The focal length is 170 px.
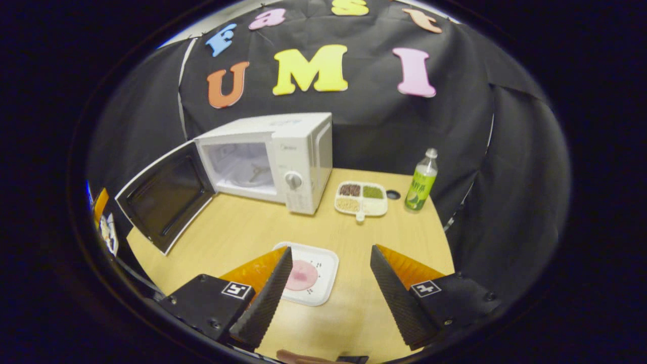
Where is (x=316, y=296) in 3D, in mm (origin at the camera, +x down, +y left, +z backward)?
(240, 16, -243)

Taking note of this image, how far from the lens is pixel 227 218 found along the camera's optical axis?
43.8cm

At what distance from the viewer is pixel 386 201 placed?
479 mm

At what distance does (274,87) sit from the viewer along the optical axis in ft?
2.07

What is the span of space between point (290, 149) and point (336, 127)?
1.448 feet

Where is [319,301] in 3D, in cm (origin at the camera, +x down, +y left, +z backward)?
(24.8, 1.0, -23.2)

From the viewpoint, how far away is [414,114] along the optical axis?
586 millimetres

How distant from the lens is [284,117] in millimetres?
518

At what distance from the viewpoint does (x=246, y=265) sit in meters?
0.10

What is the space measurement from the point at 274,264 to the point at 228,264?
1.000 feet

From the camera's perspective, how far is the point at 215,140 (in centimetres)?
38.1

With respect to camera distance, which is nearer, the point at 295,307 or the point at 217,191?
the point at 295,307

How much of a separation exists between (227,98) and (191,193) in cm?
63.3

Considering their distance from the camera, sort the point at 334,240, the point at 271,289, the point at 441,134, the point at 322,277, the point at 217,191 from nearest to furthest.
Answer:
the point at 271,289 → the point at 322,277 → the point at 334,240 → the point at 217,191 → the point at 441,134

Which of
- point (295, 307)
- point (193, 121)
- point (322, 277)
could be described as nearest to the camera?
point (295, 307)

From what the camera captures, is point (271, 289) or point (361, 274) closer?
point (271, 289)

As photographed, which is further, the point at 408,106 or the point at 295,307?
the point at 408,106

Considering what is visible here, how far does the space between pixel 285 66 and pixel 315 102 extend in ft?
0.88

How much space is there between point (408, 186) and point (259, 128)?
565 millimetres

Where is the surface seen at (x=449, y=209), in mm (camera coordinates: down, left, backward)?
(183, -837, -839)

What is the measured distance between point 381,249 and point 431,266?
30.3cm

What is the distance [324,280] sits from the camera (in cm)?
27.5

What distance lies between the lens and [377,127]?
0.67 m
